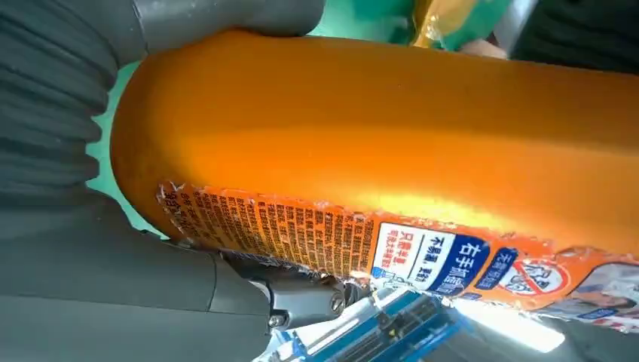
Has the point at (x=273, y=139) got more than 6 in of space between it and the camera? No
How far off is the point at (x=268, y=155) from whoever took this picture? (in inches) Approx. 3.2 in
